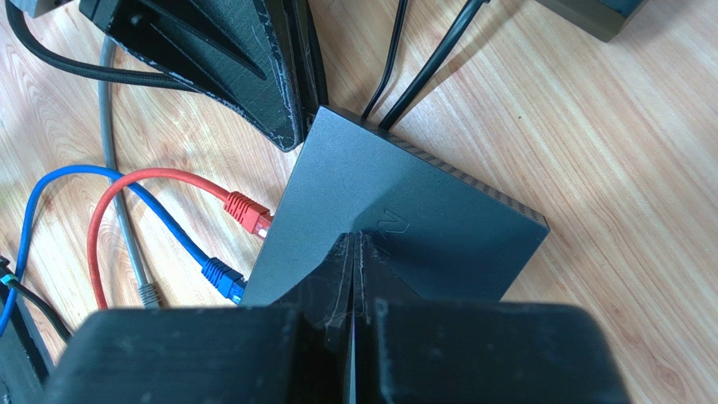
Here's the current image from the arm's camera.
Question: depth of the worktop seen at (590,126)
Answer in a sentence.
Answer: The z-distance from the camera to the worktop seen at (590,126) is 136 millimeters.

Question: Okay, the blue plug seen at (221,276) versus the spot at pixel (578,208): which one's closer to the camera? Answer in a sentence.
Answer: Of the blue plug seen at (221,276) and the spot at pixel (578,208), the one in front from the camera's view is the spot at pixel (578,208).

Question: How far does the camera sit from the spot at pixel (271,299)? Answer in a sentence.
Answer: From the lens, the spot at pixel (271,299) is about 175 millimeters away.

Question: Tell me if the spot at pixel (247,155) is beyond 100 millimeters from the camera. Return a boolean.
Answer: true

Question: distance the worktop seen at (590,126) and the blue plug seen at (221,276)
Answer in a sentence.
Answer: The worktop seen at (590,126) and the blue plug seen at (221,276) sit about 194 millimeters from each other.

Question: From where this photo was taken, how far away is the red plug seen at (244,210)? Answer in a sentence.
Answer: The camera sees the red plug seen at (244,210) at a depth of 182 millimeters.

